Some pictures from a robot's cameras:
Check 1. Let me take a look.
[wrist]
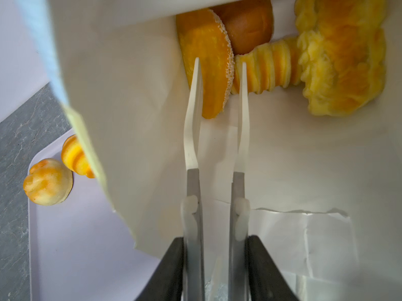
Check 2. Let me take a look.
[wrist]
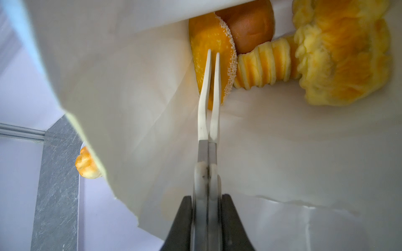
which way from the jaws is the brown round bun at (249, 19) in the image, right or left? Right
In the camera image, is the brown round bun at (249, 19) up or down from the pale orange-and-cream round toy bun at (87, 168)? Up
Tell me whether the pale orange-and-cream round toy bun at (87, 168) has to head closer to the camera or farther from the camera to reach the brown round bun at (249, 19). Closer
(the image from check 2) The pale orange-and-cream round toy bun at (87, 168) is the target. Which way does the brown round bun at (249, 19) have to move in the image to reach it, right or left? Left
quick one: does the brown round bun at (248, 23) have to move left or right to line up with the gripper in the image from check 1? Left
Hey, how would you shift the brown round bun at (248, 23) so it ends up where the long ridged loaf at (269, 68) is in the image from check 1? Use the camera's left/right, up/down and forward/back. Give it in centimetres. 2.6 centimeters right; 4.6 centimeters down; 0.5 centimeters forward
